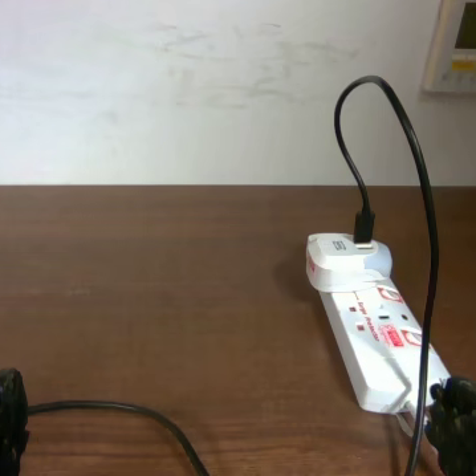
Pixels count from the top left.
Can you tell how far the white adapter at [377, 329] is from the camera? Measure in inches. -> 13.1 inches.
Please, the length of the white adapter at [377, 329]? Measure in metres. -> 0.156 metres.
